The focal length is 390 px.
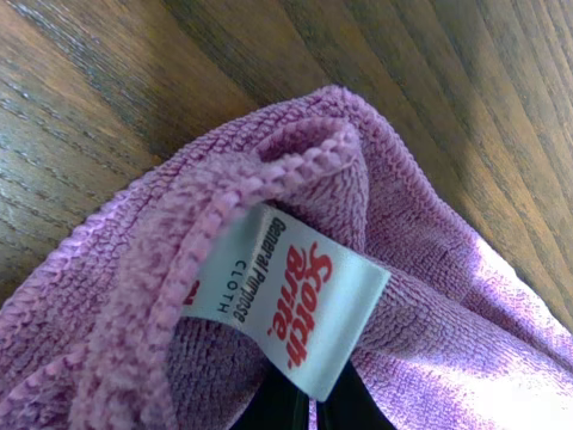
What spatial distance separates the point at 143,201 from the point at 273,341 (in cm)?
3.4

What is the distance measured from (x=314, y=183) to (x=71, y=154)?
4.2 centimetres

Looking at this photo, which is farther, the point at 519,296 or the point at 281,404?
the point at 519,296

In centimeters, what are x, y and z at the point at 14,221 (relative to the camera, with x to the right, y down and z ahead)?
(-4.6, 0.1, 6.7)

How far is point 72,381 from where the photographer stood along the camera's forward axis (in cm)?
6.3

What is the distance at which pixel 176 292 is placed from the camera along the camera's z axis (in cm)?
5.7

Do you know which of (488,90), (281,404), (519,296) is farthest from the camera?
(519,296)

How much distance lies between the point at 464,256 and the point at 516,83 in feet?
0.178

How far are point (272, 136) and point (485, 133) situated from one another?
0.076 metres

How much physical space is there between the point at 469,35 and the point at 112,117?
0.294ft

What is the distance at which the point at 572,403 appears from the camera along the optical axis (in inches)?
5.85

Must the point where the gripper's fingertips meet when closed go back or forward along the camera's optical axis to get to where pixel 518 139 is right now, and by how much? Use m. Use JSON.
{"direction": "forward", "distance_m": 0.025}

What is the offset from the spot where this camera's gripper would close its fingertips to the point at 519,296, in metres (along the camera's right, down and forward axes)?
(0.080, -0.005, 0.039)

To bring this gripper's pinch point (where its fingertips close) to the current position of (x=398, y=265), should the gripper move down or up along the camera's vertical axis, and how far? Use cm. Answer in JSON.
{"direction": "up", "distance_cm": 2.0}

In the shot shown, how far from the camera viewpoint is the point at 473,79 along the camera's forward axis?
104mm

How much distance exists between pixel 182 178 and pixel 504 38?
9.8 cm

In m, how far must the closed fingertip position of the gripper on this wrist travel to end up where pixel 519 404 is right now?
0.100

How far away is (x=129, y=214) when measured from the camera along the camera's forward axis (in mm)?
69

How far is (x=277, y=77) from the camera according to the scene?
3.14 inches

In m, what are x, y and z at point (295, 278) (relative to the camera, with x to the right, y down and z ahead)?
(0.002, 0.011, 0.066)

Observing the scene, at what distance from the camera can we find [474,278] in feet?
0.391

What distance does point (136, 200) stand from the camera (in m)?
0.069

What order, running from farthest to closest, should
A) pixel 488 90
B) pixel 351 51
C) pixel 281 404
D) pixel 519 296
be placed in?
pixel 519 296
pixel 488 90
pixel 351 51
pixel 281 404

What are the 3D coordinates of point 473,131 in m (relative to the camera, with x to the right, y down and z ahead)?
(0.054, -0.024, 0.110)

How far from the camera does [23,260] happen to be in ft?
0.226

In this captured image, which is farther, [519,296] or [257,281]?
[519,296]

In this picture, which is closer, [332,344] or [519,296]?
[332,344]
